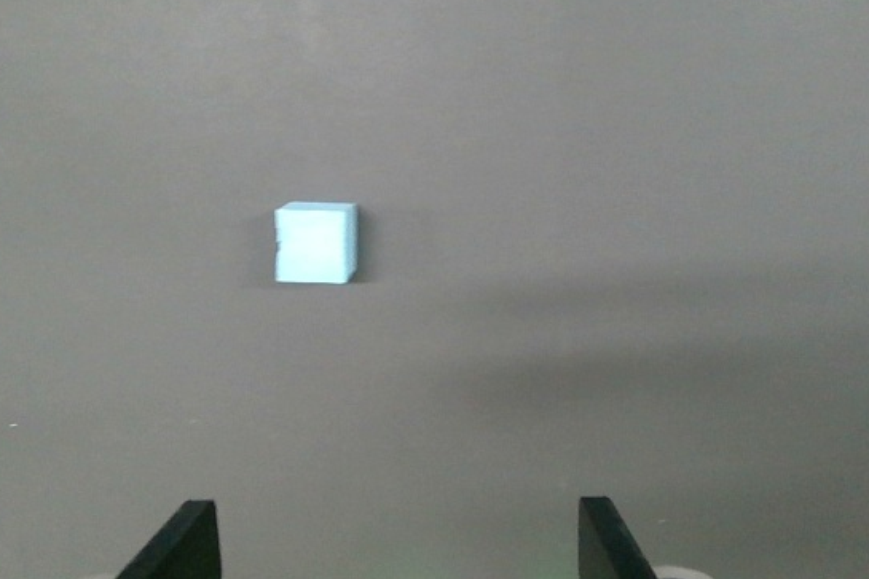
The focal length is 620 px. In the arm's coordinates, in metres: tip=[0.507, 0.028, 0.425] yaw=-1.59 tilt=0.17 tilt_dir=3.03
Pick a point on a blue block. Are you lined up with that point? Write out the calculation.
Blue block: at (316, 233)
Spot straight below the gripper: (435, 256)
Offset right in the picture ≈ -0.097 m
Offset up in the picture ≈ 0.032 m
Picture right, in the arm's axes = (cos(yaw), sin(yaw)) = (cos(-1.59), sin(-1.59)) = (-0.019, -1.000)
Picture up, in the arm's axes = (-sin(yaw), cos(yaw)) = (1.000, -0.019)
Move = offset right * picture right + offset up * picture up = -0.097 * (-0.019, -1.000) + 0.032 * (1.000, -0.019) = (0.034, 0.096) m
Goal = tip + move = (0.507, 0.028) + (0.034, 0.096) = (0.541, 0.124) m
Distance to move = sqrt(0.034^2 + 0.096^2) = 0.102 m
Lined up (within 0.02 m)? 0.102 >= 0.02, so no
